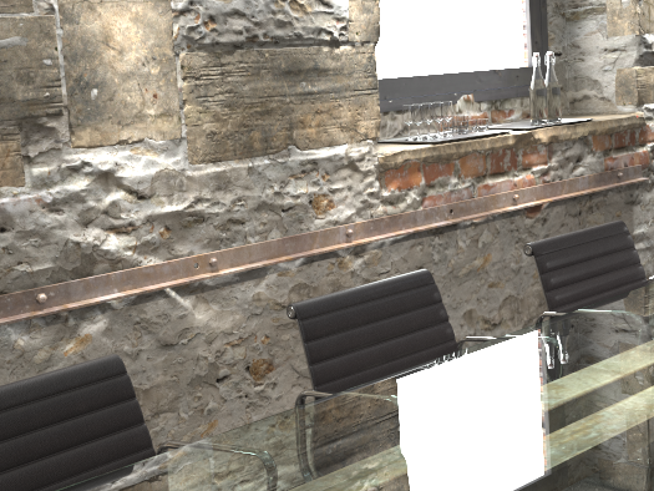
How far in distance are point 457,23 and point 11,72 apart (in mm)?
2264

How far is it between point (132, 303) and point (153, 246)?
176mm

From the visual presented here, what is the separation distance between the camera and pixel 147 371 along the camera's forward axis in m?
3.22

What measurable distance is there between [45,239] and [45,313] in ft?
0.65

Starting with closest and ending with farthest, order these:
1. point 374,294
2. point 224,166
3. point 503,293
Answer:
point 374,294 → point 224,166 → point 503,293

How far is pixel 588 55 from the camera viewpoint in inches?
197

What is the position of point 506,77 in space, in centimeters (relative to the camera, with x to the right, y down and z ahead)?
(79, -74, 480)

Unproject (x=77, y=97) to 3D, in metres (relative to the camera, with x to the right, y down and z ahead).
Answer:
(-0.68, -0.40, 3.01)

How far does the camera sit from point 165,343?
3263 millimetres

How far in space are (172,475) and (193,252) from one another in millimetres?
1461

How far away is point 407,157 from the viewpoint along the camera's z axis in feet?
12.7

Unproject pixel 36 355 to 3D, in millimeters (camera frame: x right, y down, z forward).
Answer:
(-771, 292, 2982)

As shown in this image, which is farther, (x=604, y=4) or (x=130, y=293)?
(x=604, y=4)

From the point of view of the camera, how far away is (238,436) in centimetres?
207

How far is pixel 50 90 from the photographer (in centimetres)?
294

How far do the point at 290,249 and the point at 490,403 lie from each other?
1.45 meters

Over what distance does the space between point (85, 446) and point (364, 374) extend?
76 centimetres

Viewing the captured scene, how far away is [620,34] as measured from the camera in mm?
4900

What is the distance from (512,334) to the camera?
2.66 metres

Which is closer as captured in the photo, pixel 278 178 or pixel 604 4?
pixel 278 178

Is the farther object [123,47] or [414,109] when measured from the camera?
[414,109]

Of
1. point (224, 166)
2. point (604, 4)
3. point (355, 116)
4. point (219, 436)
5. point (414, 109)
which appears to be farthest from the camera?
point (604, 4)

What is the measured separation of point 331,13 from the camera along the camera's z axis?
3.58 m
